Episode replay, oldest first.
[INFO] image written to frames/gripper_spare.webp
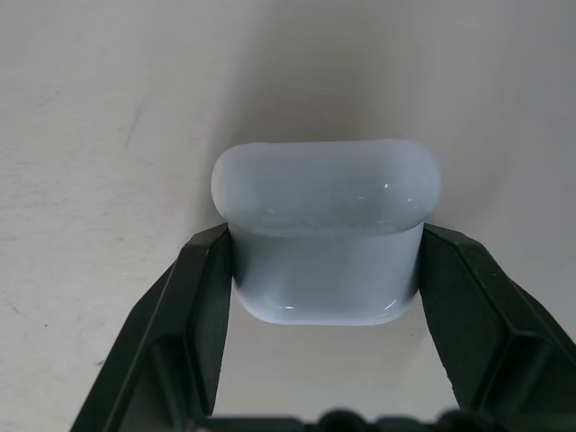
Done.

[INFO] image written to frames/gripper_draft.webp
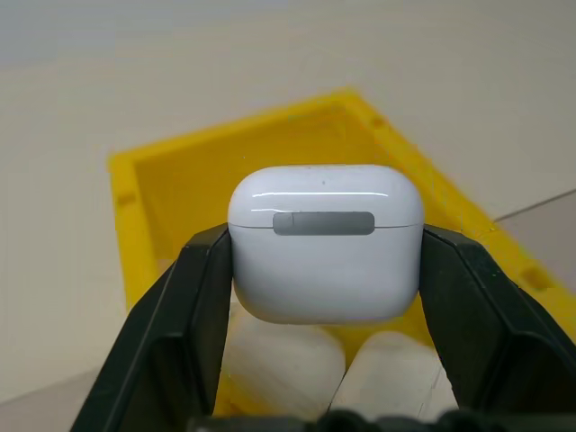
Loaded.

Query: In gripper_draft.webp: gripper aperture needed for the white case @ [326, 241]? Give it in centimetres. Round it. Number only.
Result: 5
